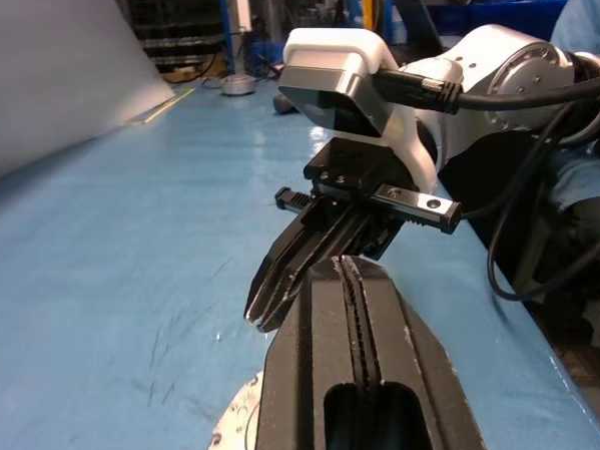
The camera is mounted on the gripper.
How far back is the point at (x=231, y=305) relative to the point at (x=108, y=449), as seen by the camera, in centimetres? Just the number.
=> 10.6
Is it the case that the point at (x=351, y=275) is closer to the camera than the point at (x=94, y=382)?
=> Yes
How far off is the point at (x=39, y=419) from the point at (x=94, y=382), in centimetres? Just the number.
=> 3.6
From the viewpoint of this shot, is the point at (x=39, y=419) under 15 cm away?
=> No
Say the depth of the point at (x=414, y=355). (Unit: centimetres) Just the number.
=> 6.7
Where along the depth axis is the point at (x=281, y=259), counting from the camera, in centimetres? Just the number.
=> 18.9
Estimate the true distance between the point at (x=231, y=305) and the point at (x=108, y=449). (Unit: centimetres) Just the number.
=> 13.5
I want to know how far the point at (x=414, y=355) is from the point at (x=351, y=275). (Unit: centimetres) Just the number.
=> 2.3
